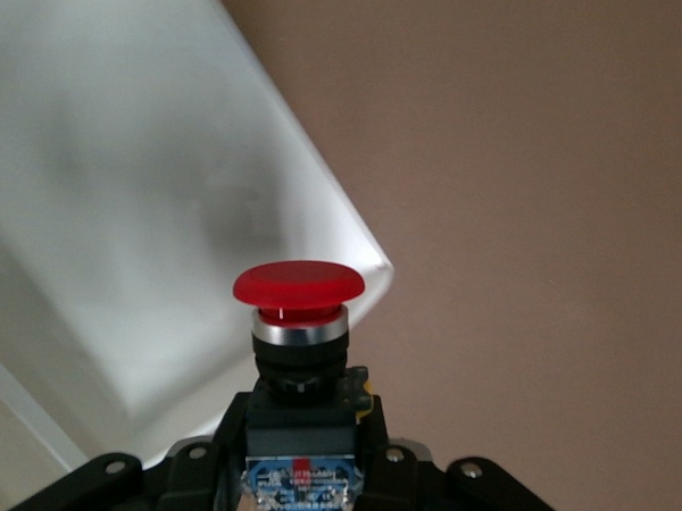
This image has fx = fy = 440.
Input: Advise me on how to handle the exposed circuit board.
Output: Avoid touching its components, and hold the assembly by its black housing instead.
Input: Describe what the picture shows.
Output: A red mushroom-shaped push button on a black mount with a blue circuit board sits at the bottom, in front of a pale, shiny, blurry object with a rounded corner and a plain brown surface.
Input: Camera distance of the surface at (206, 449)? Reply in plain English.
Output: As far as I can tell, the surface at (206, 449) is 11.8 cm from the camera.
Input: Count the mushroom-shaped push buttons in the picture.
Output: There is one mushroom-shaped push button.
Input: Which is closest to the camera between the surface at (653, 432) and the surface at (332, 454)? Reply in plain English.
Output: The nearer to the camera, of the surface at (653, 432) and the surface at (332, 454), is the surface at (332, 454).
Input: please estimate depth for the red-capped button at (298, 326)
Reply in plain English.
Output: Looking through the camera, the red-capped button at (298, 326) is about 12.4 cm away.
